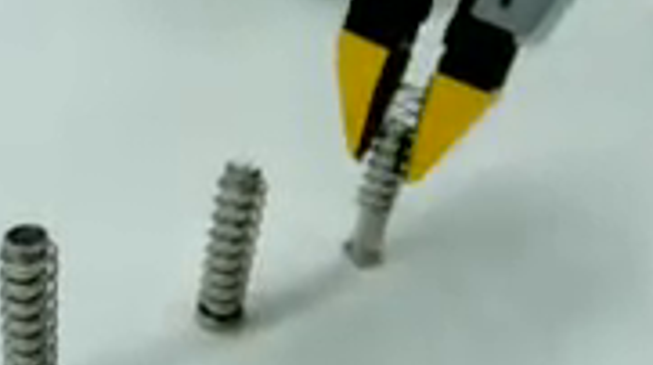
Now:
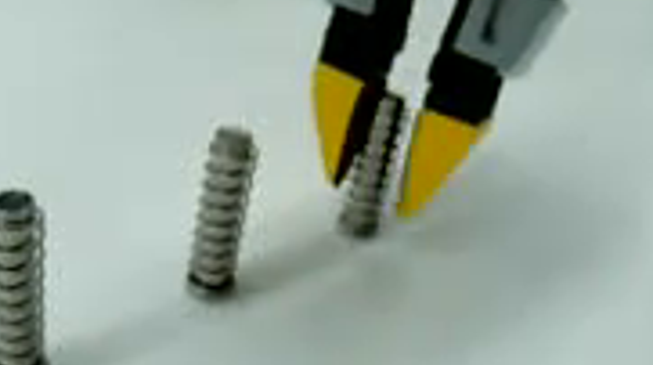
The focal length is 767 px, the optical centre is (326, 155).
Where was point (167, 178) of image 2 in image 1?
[176, 212]
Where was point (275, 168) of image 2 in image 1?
[283, 203]
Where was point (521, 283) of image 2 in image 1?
[526, 312]
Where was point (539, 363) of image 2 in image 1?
out of view
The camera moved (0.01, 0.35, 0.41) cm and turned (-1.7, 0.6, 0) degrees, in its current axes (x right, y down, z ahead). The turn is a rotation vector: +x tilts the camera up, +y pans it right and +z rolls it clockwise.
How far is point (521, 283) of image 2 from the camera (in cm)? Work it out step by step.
Same point in image 1: (526, 312)
Lens distortion: too large to triangulate
Depth by eye ≈ 29.6 cm
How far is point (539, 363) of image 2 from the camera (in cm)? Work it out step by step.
Same point in image 1: out of view, so can't triangulate
Depth by eye ≈ 25.4 cm
